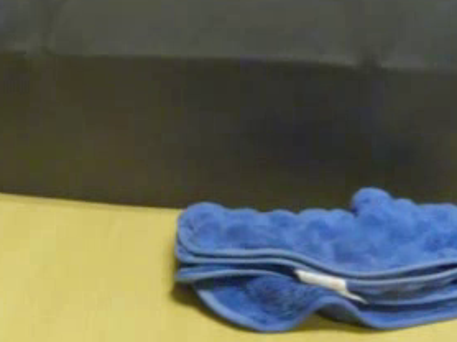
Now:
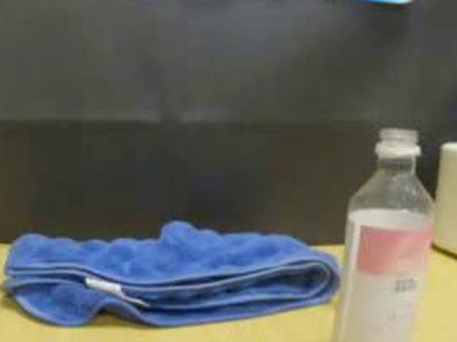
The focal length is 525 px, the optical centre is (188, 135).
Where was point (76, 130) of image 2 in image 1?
[257, 74]
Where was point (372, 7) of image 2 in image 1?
out of view
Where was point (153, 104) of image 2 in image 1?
[350, 47]
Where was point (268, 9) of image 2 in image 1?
out of view
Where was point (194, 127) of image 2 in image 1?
[394, 77]
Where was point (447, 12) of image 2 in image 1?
out of view
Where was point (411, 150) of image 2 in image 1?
out of view
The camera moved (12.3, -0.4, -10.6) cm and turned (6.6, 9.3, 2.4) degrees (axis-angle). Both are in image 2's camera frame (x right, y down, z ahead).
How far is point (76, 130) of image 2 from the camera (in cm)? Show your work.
Same point in image 1: (257, 74)
Lens distortion: too large to triangulate
Depth ≈ 64.9 cm
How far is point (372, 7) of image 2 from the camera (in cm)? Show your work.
Same point in image 1: out of view, so can't triangulate
Depth ≈ 68.7 cm
